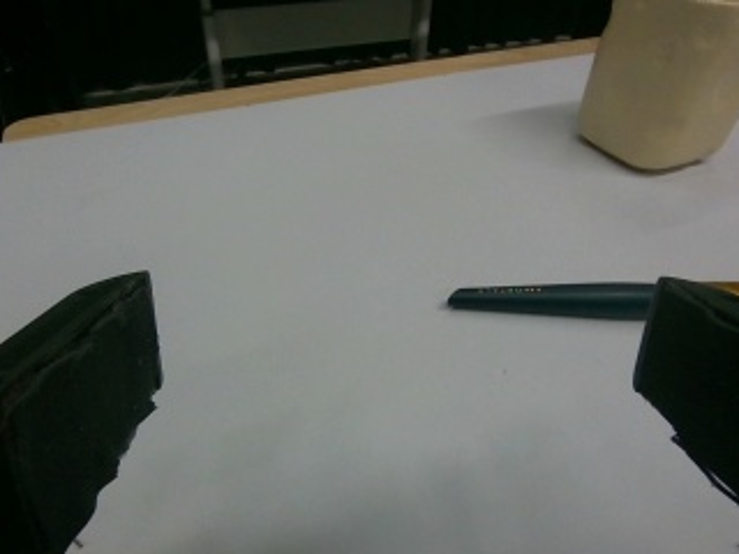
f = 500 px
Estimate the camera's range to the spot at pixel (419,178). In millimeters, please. 346 mm.
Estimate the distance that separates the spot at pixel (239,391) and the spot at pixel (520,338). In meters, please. 0.130 m.
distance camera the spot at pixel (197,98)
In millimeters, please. 488 mm.
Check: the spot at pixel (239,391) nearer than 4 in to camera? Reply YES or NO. NO.
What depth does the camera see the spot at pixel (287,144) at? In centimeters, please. 37.9 cm.
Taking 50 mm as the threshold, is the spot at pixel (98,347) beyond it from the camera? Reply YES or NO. YES.
